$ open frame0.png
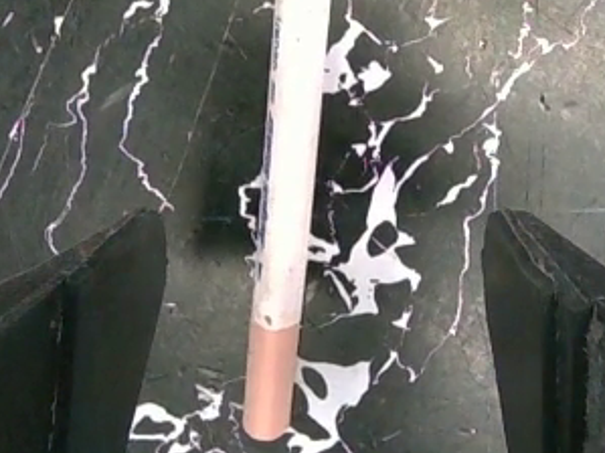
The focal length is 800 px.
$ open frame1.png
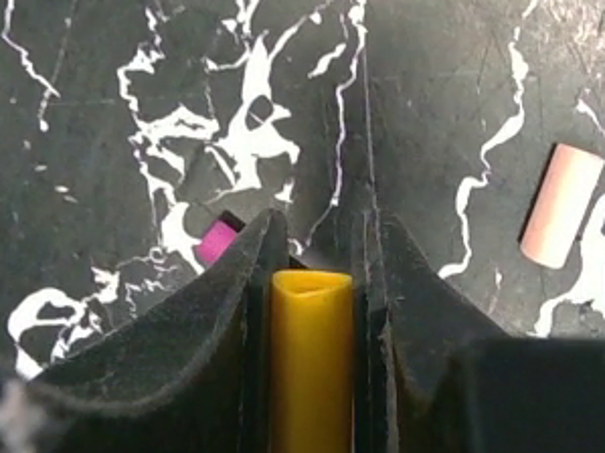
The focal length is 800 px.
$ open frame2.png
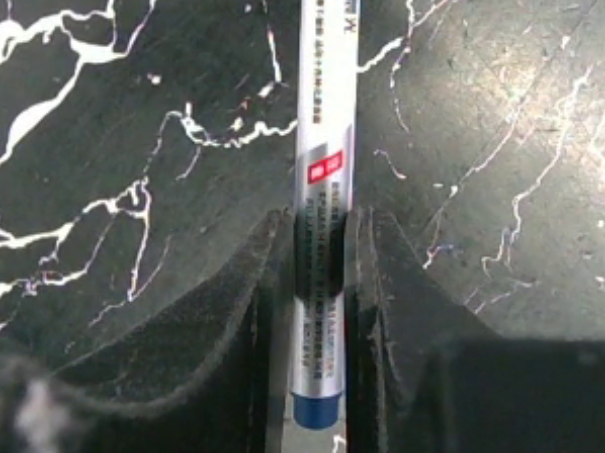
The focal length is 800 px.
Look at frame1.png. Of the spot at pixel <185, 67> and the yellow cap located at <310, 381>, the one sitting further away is the spot at pixel <185, 67>.
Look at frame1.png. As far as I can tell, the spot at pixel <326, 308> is 4.6in from the camera.
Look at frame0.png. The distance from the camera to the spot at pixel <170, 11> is 7.6in.
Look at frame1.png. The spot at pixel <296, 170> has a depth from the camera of 8.4in.
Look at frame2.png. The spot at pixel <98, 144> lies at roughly 10.8in from the camera.
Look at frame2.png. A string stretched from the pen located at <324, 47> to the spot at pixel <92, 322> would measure 6.9in.
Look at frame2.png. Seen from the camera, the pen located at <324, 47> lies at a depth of 5.3in.
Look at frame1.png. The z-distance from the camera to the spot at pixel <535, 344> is 1.4in.
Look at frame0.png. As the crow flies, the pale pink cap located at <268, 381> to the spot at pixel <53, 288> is 4.3in.
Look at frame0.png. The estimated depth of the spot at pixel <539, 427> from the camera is 4.3in.
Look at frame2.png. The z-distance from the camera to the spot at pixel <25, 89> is 10.9in.
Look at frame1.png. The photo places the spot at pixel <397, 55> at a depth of 7.9in.
